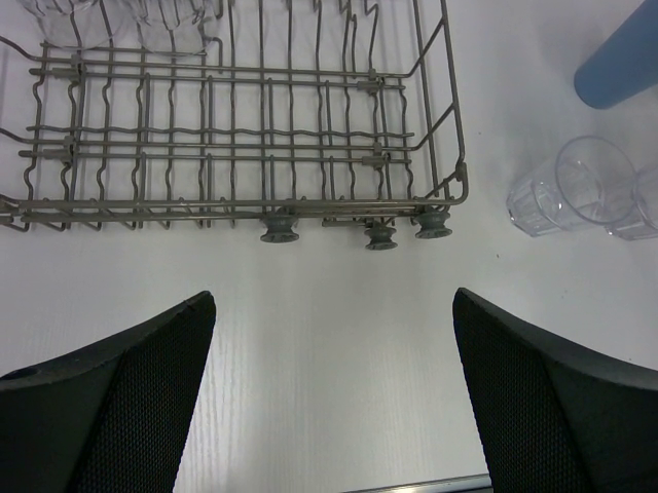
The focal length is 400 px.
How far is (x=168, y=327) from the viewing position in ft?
0.353

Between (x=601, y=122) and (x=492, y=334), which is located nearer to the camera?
(x=492, y=334)

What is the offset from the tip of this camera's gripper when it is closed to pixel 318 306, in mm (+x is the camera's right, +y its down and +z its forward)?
(-14, 35, 226)

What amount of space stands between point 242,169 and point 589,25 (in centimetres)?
46.4

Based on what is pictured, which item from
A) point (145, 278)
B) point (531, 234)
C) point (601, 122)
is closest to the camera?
point (145, 278)

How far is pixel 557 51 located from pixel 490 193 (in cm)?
21.1

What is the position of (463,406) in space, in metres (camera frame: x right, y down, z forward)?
(0.122, 0.150, 0.380)

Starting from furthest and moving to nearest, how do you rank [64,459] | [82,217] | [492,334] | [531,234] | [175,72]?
[531,234], [175,72], [82,217], [492,334], [64,459]

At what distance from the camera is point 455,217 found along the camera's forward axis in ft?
1.363

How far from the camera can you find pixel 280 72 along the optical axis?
1.353 feet

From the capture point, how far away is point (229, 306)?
1.191 feet

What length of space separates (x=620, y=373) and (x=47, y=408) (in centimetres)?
9.9

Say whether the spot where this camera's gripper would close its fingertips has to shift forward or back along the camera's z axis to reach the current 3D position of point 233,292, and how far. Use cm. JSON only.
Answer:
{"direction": "forward", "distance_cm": 21.7}

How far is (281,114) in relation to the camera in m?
0.405

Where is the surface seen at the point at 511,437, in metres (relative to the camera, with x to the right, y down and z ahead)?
(0.044, 0.047, 0.100)

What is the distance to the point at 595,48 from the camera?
0.488 m

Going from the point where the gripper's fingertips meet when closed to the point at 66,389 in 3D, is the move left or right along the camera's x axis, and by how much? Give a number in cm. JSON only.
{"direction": "left", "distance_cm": 4.4}

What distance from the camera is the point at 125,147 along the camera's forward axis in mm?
371

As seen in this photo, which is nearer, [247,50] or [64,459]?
[64,459]

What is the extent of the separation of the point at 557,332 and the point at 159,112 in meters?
0.452

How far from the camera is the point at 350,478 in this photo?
0.353m

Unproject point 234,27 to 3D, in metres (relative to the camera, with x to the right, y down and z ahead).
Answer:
(-0.104, -0.231, 0.417)

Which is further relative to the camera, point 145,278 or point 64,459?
point 145,278

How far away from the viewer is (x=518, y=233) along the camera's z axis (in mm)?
424

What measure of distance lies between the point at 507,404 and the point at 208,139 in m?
0.360

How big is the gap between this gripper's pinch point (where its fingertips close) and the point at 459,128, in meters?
0.240

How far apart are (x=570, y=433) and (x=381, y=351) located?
308mm
